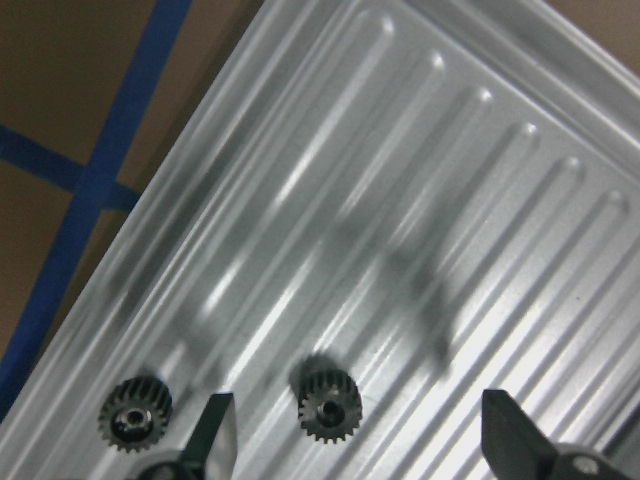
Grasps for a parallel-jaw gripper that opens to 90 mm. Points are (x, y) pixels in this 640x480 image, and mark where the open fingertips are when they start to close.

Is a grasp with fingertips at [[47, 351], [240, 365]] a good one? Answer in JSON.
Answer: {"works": false, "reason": "slips"}

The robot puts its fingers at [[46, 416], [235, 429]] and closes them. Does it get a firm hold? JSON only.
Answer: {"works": true}

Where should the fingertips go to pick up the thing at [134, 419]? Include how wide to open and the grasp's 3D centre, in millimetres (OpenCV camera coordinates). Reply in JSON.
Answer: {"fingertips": [[84, 372], [198, 440]], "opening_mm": 44, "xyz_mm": [-61, 56, 156]}

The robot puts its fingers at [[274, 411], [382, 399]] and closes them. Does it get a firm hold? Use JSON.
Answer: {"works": true}

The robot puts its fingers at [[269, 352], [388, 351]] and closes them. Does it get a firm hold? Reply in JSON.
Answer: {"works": false, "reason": "slips"}

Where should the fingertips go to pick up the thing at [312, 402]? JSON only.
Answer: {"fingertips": [[265, 411], [391, 394]]}

